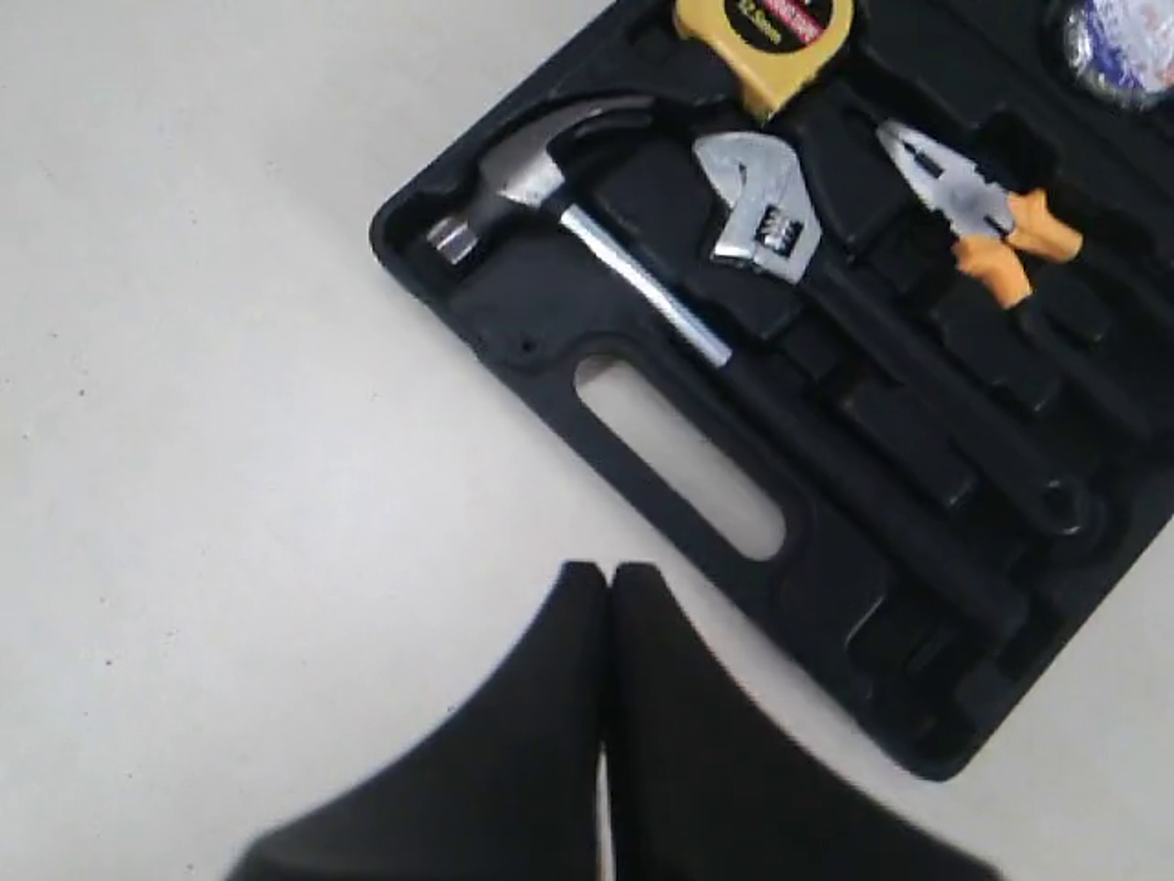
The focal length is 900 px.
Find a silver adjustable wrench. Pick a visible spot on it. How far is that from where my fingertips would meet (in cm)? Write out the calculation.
Where the fingertips would meet: pixel (597, 656), depth ~ 12.0 cm
Silver adjustable wrench: pixel (762, 202), depth ~ 33.5 cm
Ahead = object depth - fingertip depth = 33.5 - 12.0 = 21.5 cm
Right of the fingertips ~ 6.4 cm
Down from the fingertips ~ -10.8 cm
Total distance = sqrt(ahead**2 + right**2 + down**2) = sqrt(21.5**2 + 6.4**2 + (-10.8)**2) = 24.9 cm
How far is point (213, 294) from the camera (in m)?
0.337
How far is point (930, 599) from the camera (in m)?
0.320
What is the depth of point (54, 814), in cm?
30.5
